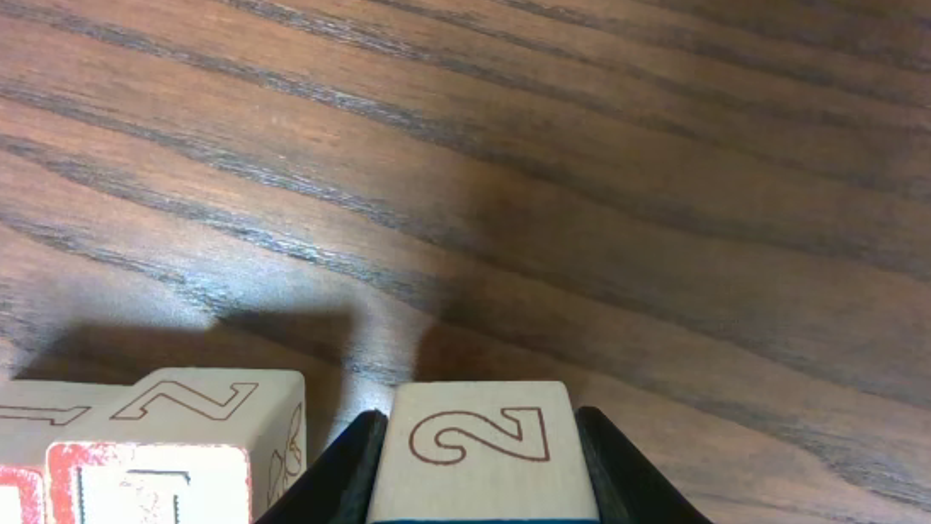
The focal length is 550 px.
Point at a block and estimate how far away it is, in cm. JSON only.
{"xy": [482, 484], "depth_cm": 7.3}
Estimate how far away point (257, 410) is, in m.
0.092
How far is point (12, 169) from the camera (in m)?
0.102
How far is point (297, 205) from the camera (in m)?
0.104
